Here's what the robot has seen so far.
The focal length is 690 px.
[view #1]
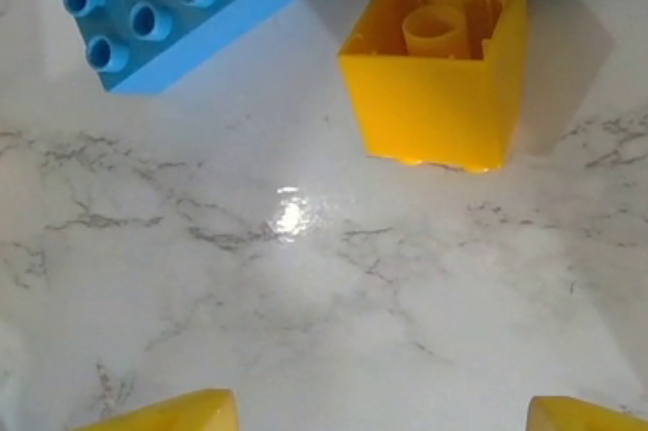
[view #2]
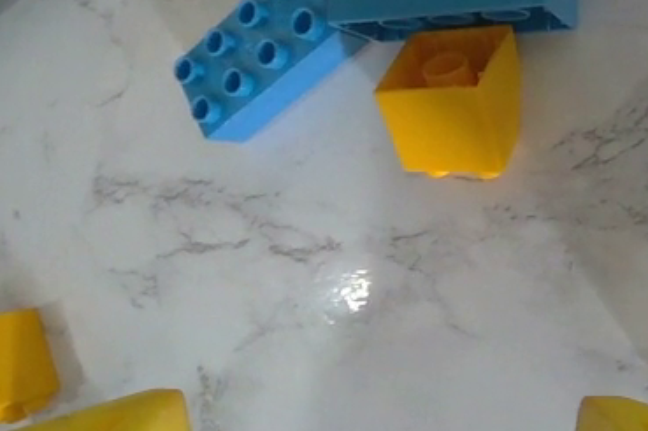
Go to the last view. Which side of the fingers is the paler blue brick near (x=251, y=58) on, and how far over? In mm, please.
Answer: Left: 44 millimetres.
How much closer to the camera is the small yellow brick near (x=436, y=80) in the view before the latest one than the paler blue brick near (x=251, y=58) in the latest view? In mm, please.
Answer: 92 millimetres.
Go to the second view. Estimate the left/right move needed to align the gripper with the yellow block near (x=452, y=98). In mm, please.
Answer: Right: 17 millimetres.
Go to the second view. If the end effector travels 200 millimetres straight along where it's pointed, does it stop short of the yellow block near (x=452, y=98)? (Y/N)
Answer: N.
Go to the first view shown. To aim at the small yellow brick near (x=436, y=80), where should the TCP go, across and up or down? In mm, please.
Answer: Right: 10 millimetres; up: 31 millimetres.
